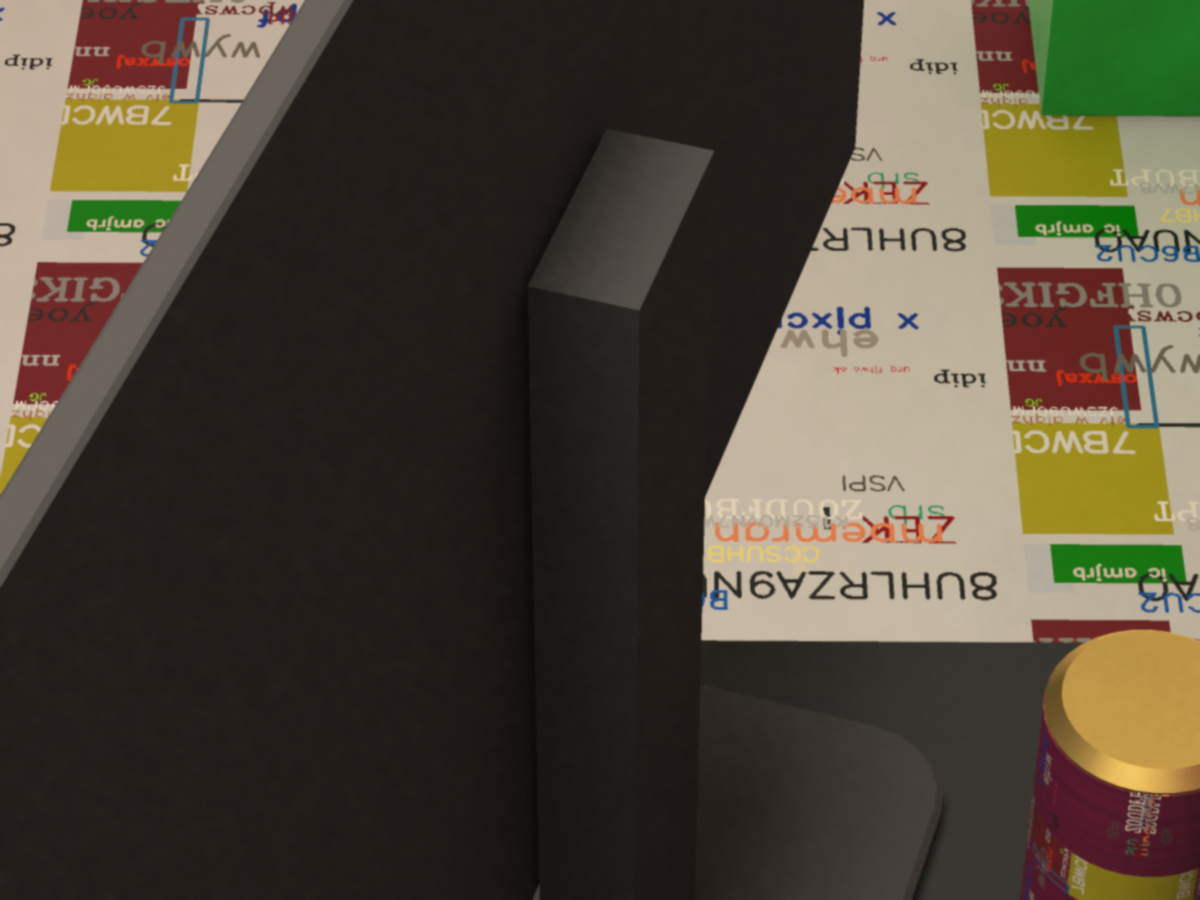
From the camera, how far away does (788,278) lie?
3.629 ft

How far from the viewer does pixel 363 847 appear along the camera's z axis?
2.586 feet

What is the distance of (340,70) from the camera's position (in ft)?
2.17

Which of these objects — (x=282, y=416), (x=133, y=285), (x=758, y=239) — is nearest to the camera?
(x=133, y=285)

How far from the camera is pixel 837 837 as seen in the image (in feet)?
3.45

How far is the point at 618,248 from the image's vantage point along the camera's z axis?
820 millimetres

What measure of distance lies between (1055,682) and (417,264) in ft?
0.86

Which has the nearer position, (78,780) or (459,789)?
(78,780)

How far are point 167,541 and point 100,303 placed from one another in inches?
67.43

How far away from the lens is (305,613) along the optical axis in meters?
0.71

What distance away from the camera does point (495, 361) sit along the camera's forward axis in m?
0.81

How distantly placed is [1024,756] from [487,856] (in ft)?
0.78

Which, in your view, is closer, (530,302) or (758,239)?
(530,302)

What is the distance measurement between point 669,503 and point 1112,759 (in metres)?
0.13

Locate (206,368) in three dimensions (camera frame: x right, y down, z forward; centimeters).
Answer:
(-6.5, -1.3, 62.7)

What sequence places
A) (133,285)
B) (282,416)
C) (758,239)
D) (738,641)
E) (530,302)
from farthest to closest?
1. (738,641)
2. (758,239)
3. (530,302)
4. (282,416)
5. (133,285)

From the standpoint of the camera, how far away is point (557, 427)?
838 mm

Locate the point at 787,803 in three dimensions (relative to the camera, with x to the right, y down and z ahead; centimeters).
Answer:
(5.2, 9.9, 106.0)

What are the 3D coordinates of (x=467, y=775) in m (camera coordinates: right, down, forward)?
(-0.030, 0.074, 0.862)

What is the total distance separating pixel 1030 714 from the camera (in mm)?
1097

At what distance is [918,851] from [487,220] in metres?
0.33

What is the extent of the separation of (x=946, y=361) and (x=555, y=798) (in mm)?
1379
